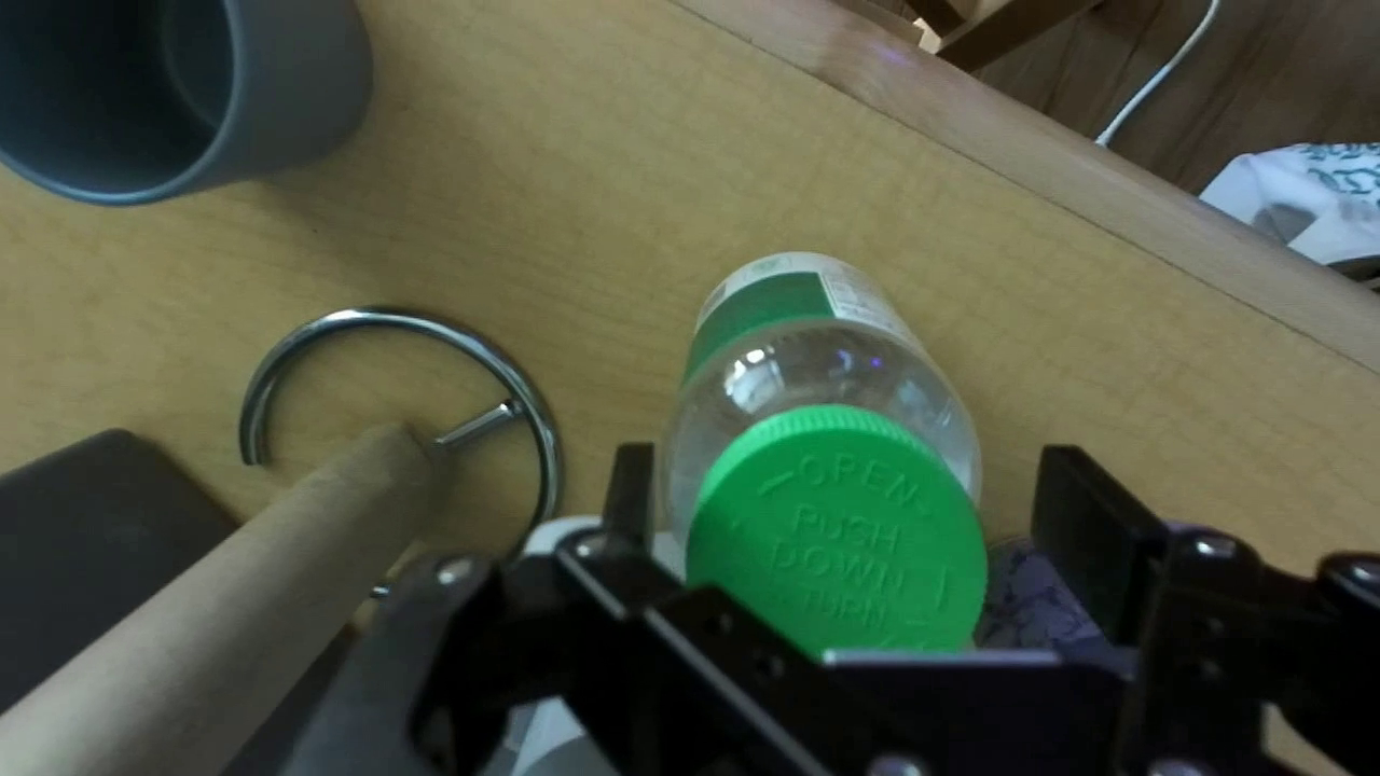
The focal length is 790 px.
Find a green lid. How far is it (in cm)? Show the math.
Pixel: (836, 535)
Opposite edges: (691, 529), (979, 529)
Size in the image = 979 − 691 = 288 px
Physical size ≈ 5.5 cm
Distance = focal length × physical size / size in the image = 790 × 5.5 / 288 = 15.1 cm
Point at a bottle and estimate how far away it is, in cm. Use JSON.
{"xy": [822, 461], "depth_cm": 14.7}
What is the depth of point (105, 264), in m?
0.31
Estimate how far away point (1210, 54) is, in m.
1.02
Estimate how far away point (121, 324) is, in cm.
31.7
